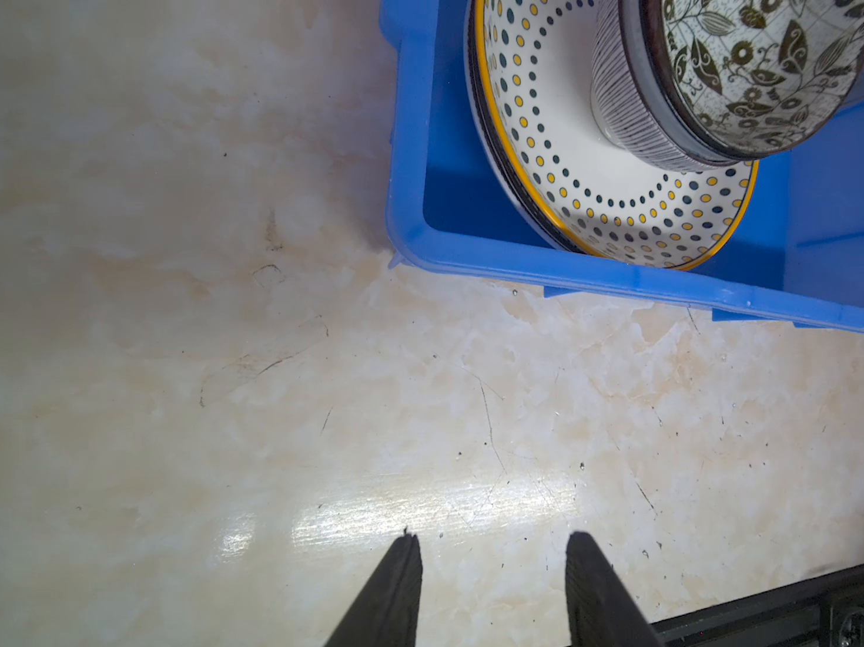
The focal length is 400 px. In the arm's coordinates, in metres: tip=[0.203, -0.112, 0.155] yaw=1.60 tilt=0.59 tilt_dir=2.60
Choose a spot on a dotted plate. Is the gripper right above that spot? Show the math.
Dotted plate: at (618, 209)
Going straight down, the gripper lands at: (396, 435)
Offset right in the image ≈ 0.130 m
Offset up in the image ≈ 0.127 m
Image right, in the arm's axes = (cos(yaw), sin(yaw)) = (cos(1.60), sin(1.60)) = (-0.029, 1.000)
Image up, in the arm's axes = (-sin(yaw), cos(yaw)) = (-1.000, -0.029)
Move = offset right × image right + offset up × image up = 0.130 × (-0.029, 1.000) + 0.127 × (-1.000, -0.029) = (-0.131, 0.126) m
Target = tip + move = (0.203, -0.112) + (-0.131, 0.126) = (0.072, 0.014) m
Length of the move = √((-0.131)² + 0.126²) = 0.182 m
Lined up (within 0.02 m)? 0.182 ≥ 0.02, so no
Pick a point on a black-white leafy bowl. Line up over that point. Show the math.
Black-white leafy bowl: at (720, 79)
Going straight down, the gripper lands at: (396, 435)
Offset right in the image ≈ 0.161 m
Offset up in the image ≈ 0.183 m
Image right, in the arm's axes = (cos(yaw), sin(yaw)) = (cos(1.60), sin(1.60)) = (-0.029, 1.000)
Image up, in the arm's axes = (-sin(yaw), cos(yaw)) = (-1.000, -0.029)
Move = offset right × image right + offset up × image up = 0.161 × (-0.029, 1.000) + 0.183 × (-1.000, -0.029) = (-0.188, 0.156) m
Target = tip + move = (0.203, -0.112) + (-0.188, 0.156) = (0.015, 0.044) m
Length of the move = √((-0.188)² + 0.156²) = 0.244 m
Lined up before moving (within 0.02 m)? 0.244 ≥ 0.02, so no
